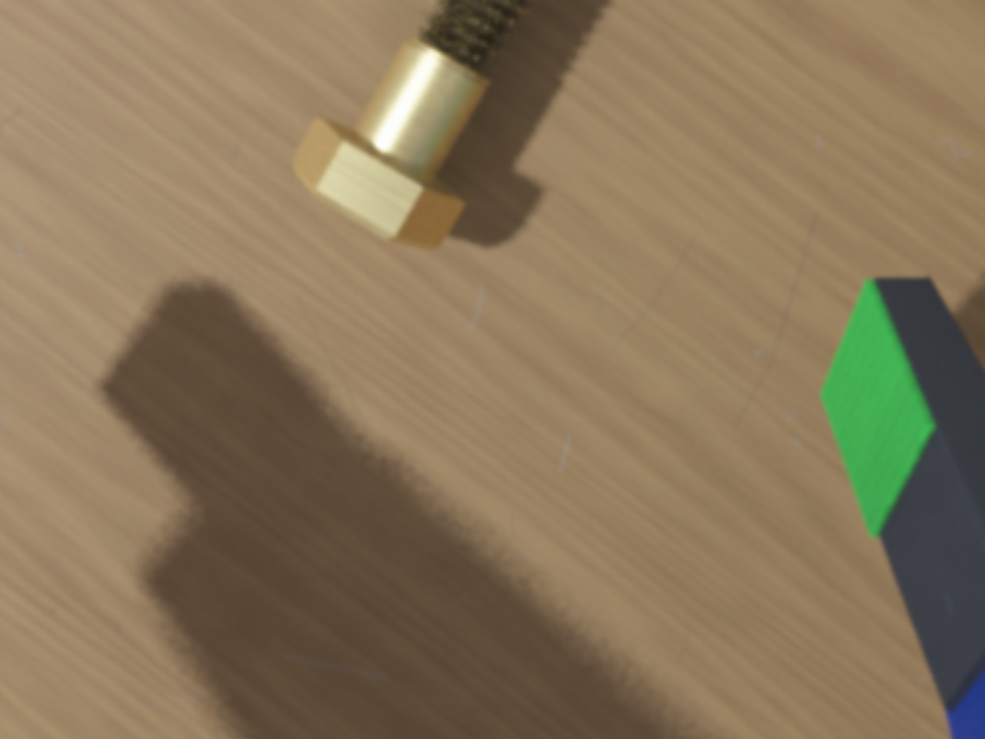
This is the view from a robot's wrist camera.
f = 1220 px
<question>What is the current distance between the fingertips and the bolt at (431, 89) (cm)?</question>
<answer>3.2</answer>
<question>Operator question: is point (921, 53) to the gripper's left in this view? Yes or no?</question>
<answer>no</answer>
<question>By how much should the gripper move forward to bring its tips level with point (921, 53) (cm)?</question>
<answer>3.4</answer>
